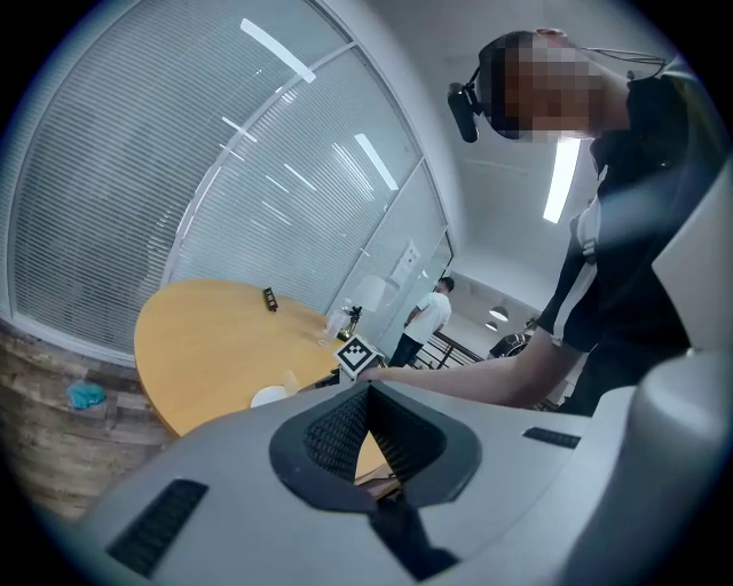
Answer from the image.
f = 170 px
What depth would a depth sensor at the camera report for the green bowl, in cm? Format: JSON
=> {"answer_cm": null}
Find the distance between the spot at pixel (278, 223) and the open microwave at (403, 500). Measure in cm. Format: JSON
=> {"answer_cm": null}
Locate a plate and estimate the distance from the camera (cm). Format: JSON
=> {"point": [269, 396], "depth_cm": 31}
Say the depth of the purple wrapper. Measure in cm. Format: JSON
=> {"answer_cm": null}
